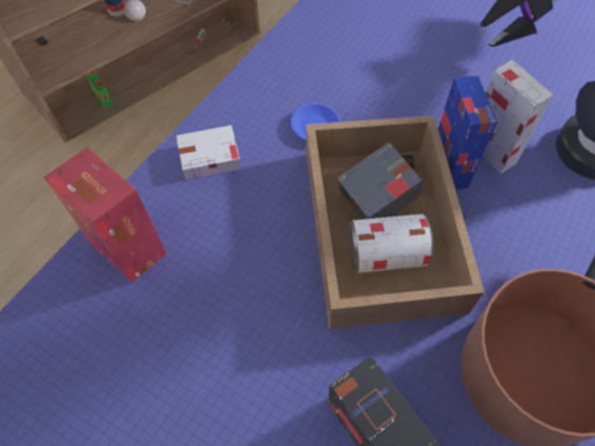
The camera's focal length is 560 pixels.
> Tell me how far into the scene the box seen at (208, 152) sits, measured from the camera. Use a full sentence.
The range from the camera to the box seen at (208, 152) is 88.3 centimeters.
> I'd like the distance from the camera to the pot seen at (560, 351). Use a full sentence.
The distance from the camera to the pot seen at (560, 351) is 73.6 centimeters.
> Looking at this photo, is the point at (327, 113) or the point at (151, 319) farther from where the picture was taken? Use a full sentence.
Ranking the point at (327, 113) and the point at (151, 319) by depth, the farther comes out as the point at (327, 113).
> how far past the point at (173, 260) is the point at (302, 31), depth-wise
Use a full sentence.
The point at (302, 31) is more remote from the camera than the point at (173, 260) by 23.8 centimeters.
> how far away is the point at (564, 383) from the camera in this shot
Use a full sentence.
Judging by eye, the point at (564, 383) is 71.4 centimeters from the camera.
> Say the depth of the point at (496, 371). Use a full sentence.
From the viewpoint of this photo, the point at (496, 371) is 72.4 centimeters away.
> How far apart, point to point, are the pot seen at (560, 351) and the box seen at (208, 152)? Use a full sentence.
From the pot seen at (560, 351) to the box seen at (208, 152) it is 59.1 centimeters.
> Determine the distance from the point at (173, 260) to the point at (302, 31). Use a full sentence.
The distance separating the point at (173, 260) and the point at (302, 31) is roughly 51.4 centimeters.
